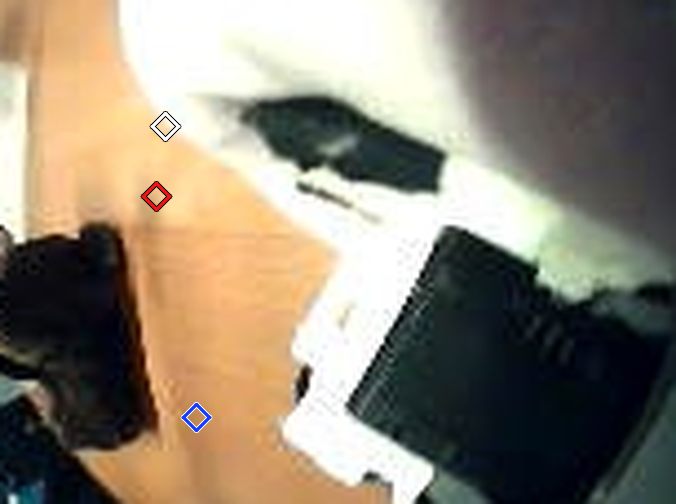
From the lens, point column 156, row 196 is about 13 centimeters away.
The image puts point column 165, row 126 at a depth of 12 centimeters.
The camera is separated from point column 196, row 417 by 16 centimeters.
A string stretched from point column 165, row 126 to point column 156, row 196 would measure 3 centimeters.
